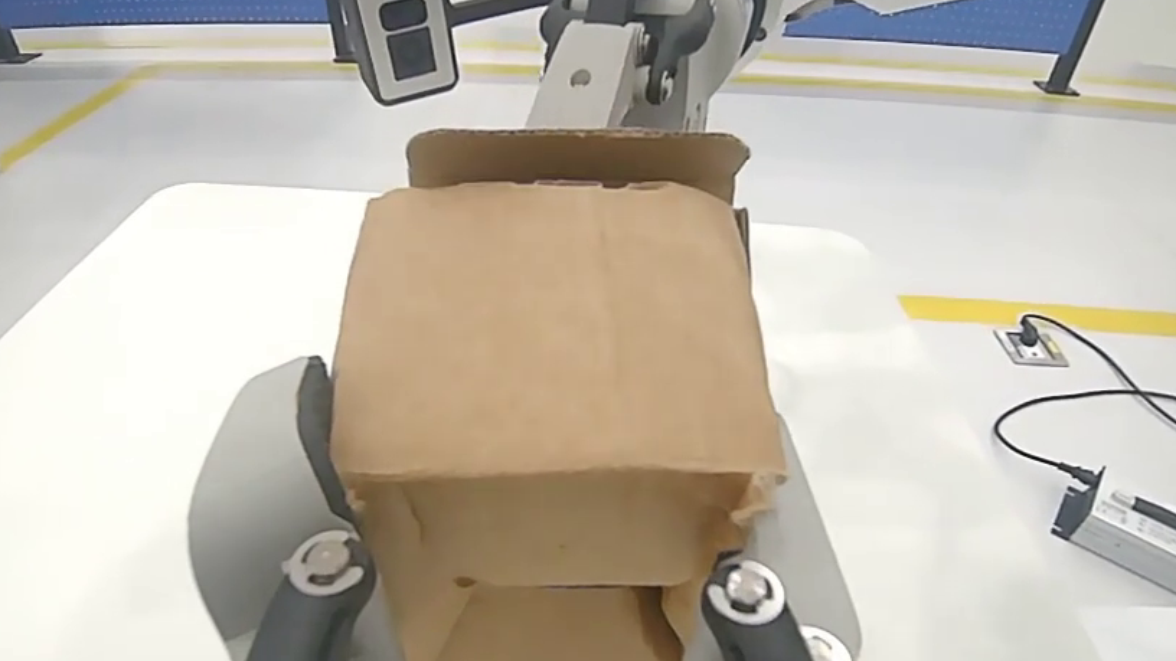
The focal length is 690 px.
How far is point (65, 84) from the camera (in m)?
2.65
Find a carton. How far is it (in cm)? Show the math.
Pixel: (554, 415)
Endpoints: (333, 419), (776, 419)
Size in pixels = 776 - 333 = 443 px
Actual size ≈ 6.8 cm
Distance from the camera = focal length · actual size / size in pixels = 690 · 6.8 / 443 = 10.6 cm
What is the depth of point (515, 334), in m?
0.11
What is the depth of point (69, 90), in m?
2.58
